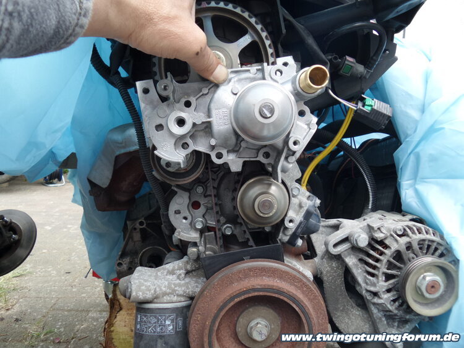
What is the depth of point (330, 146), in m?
0.387
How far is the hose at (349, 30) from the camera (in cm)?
48.0
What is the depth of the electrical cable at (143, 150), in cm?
45.0
